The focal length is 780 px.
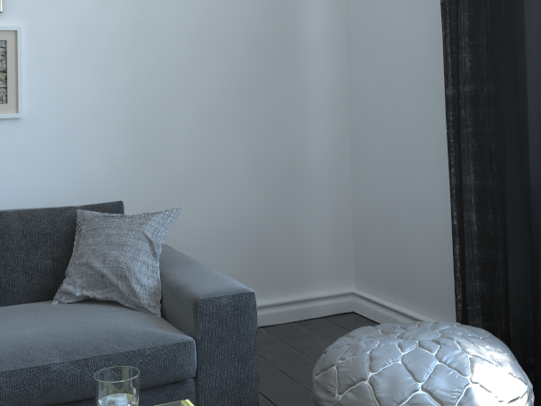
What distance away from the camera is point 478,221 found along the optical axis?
10.00 ft

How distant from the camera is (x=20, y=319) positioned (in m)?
2.82

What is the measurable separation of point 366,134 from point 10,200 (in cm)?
174

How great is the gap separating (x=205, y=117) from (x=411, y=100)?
0.99 m

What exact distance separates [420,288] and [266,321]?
31.4 inches

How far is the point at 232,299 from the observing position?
2694 millimetres

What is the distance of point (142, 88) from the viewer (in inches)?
144

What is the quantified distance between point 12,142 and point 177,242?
90cm

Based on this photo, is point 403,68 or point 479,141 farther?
point 403,68

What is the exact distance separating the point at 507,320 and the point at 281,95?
161cm

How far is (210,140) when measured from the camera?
3827 millimetres

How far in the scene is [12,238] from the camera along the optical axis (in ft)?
10.1

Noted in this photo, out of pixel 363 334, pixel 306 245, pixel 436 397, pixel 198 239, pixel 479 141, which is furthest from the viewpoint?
pixel 306 245

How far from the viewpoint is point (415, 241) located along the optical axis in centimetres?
370

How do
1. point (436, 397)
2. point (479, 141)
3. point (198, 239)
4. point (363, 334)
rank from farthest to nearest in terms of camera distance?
point (198, 239), point (479, 141), point (363, 334), point (436, 397)

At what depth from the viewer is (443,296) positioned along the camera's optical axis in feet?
11.7

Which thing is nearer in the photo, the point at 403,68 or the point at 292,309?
the point at 403,68

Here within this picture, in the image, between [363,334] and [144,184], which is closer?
[363,334]

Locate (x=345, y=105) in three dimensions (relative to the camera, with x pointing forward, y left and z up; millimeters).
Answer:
(4125, -398, 512)

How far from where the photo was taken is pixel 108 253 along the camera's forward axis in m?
3.00

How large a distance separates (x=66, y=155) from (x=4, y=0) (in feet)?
2.42

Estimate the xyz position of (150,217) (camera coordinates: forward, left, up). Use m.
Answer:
(3.04, 0.46, -0.05)

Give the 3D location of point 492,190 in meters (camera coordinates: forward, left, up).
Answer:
(2.97, -0.83, 0.05)
